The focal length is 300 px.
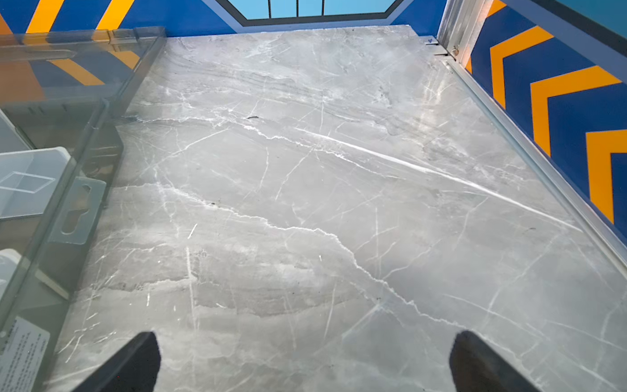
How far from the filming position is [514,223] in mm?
227

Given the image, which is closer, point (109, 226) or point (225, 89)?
point (109, 226)

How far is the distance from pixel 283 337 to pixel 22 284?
12.8 centimetres

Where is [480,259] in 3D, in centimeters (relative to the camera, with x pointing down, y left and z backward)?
(3.9, -11.1, -20.8)

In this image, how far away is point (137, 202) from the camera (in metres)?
0.224

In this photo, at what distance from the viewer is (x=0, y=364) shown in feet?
0.412

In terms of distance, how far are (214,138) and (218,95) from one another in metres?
0.066

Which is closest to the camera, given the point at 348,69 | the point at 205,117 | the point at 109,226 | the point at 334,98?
the point at 109,226

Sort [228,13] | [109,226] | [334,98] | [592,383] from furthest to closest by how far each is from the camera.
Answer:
[228,13], [334,98], [109,226], [592,383]

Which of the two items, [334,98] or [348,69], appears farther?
[348,69]

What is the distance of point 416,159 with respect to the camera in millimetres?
263

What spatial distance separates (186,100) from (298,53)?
149 millimetres

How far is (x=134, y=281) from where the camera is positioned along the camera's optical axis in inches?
7.41

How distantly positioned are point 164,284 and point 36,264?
2.51 inches

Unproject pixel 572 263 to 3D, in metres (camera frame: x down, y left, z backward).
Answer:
(0.041, -0.171, -0.209)

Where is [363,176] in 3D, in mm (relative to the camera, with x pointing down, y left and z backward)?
(-15, -40, -248)

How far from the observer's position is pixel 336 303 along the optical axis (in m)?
0.187

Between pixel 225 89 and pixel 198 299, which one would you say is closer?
pixel 198 299

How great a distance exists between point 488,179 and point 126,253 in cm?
27.7

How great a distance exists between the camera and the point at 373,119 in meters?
0.294

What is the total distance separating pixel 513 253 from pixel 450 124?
0.427 ft

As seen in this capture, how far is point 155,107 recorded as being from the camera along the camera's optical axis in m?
0.294

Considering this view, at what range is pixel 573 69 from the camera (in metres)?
0.297
